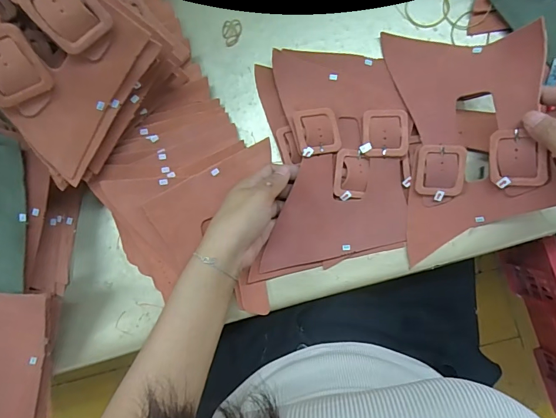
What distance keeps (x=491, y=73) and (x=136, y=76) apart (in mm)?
336

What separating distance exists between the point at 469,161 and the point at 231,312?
31.2 cm

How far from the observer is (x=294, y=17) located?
1.452 ft

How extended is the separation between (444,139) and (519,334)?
0.945m

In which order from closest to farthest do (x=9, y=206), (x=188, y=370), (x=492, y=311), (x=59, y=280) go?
(x=188, y=370), (x=9, y=206), (x=59, y=280), (x=492, y=311)

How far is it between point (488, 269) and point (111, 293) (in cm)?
103.2

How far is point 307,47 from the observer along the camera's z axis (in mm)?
442

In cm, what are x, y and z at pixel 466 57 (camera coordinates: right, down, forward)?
(19.4, -15.6, 39.5)

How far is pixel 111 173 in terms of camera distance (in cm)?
40.6

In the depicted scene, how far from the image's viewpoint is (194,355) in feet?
1.087

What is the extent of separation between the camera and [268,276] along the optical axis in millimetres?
427

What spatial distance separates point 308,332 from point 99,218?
28.1 cm

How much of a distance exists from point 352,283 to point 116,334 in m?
0.285

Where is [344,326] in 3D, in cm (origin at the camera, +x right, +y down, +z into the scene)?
(7.1, 12.5, 41.0)

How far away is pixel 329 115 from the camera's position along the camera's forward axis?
41.4 centimetres

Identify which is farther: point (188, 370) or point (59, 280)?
point (59, 280)

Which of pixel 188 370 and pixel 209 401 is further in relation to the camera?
pixel 209 401

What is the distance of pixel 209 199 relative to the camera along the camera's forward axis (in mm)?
416

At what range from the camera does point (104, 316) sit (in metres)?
0.456

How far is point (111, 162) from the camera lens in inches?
15.88

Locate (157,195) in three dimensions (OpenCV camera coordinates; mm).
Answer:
(-127, -15, 403)

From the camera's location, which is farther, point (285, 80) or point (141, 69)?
point (285, 80)

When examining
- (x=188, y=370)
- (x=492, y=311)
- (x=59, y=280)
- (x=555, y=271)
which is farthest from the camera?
(x=492, y=311)
